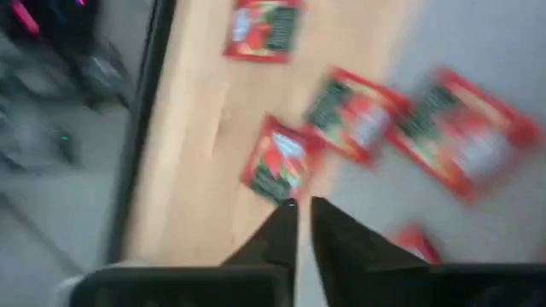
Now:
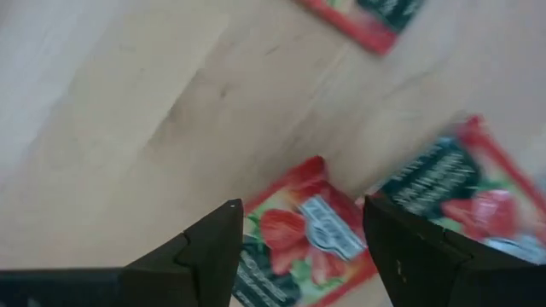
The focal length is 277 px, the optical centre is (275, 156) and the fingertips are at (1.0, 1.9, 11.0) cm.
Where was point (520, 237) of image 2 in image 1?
[372, 108]
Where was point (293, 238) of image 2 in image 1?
[276, 157]
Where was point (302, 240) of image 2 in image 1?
[279, 156]
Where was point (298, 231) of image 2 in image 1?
[276, 153]
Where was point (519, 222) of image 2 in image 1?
[371, 102]
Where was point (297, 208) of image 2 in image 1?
[272, 143]
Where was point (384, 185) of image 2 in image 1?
[309, 115]
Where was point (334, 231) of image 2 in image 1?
[288, 143]
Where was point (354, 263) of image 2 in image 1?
[303, 155]
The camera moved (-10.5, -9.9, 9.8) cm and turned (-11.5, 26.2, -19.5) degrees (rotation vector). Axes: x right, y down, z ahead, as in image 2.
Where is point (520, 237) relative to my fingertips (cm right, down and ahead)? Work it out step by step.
In image 1: (372, 108)
Lens distortion: small
Corrected for the turn = (372, 108) rotated by (11.5, -26.2, 19.5) degrees = (265, 67)
Disparity in x = 265 - 520 = -255 px
Pixels from centre = 265 - 275 = -10 px
Depth = (focal length * move right - pixels from centre * move ahead) / disparity = (277 * (-10.5) - (-10) * 9.8) / (-255) = (-2908.5 - (-98)) / (-255) = -2810.5 / (-255) = 11.0 cm
Right of the camera: about 9.9 cm
Down from the camera: about 3.3 cm
Offset = (right, down, depth) - fingertips = (9.9, 3.3, 11.0) - (1.0, 1.9, 11.0) = (8.9, 1.4, 0.0) cm
Between the fingers? no
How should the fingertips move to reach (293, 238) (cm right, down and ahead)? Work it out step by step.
In image 1: (276, 157)
Lens distortion: small
Corrected for the turn = (276, 157) rotated by (11.5, -26.2, 19.5) degrees = (151, 74)
Disparity in y = 74 - 238 = -164 px
Pixels from centre = 74 - 156 = -82 px
Depth = (focal length * move down - pixels from centre * move ahead) / disparity = (277 * (-9.9) - (-82) * 9.8) / (-164) = (-2742.3 - (-803.6)) / (-164) = -1938.7 / (-164) = 11.8 cm
Right of the camera = (x - centre x) * depth / focal length = (293 - 275) * 11.8 / 277 = 0.8 cm
Down from the camera = (y - centre y) * depth / focal length = (238 - 156) * 11.8 / 277 = 3.5 cm
Offset = (right, down, depth) - fingertips = (0.8, 3.5, 11.8) - (1.0, 1.9, 11.0) = (-0.2, 1.6, 0.8) cm
Between the fingers? maybe
